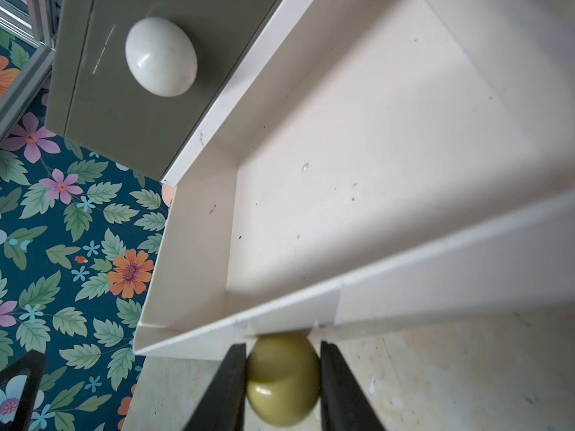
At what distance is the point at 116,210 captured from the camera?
0.600 metres

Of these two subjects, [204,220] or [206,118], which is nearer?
[206,118]

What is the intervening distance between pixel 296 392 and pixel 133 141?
0.534 ft

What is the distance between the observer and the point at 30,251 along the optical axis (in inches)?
19.47

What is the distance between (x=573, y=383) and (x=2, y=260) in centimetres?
75.7

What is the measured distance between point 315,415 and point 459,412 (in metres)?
0.096

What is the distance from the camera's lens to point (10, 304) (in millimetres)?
468

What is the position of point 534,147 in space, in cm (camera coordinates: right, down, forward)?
(7.0, -1.8, 7.5)

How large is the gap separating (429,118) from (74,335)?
71.6 centimetres

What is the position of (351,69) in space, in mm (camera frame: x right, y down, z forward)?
(36, -78, 147)

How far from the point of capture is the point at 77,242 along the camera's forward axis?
1.786ft

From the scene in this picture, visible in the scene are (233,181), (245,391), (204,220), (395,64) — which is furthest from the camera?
(233,181)

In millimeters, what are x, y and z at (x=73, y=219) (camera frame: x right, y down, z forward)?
(-478, 8, 544)

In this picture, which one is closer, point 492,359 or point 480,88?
point 480,88

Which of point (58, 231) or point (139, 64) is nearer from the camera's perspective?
point (139, 64)

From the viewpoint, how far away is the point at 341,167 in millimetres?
132

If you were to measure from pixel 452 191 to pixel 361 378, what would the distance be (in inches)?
5.42

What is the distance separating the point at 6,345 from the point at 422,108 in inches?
28.93

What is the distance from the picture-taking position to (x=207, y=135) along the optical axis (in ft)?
0.517

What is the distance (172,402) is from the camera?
1.160ft

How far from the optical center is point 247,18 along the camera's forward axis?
0.367 ft

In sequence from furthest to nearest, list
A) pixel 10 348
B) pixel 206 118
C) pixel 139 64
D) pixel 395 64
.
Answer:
1. pixel 10 348
2. pixel 206 118
3. pixel 395 64
4. pixel 139 64

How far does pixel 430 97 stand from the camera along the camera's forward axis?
0.346ft
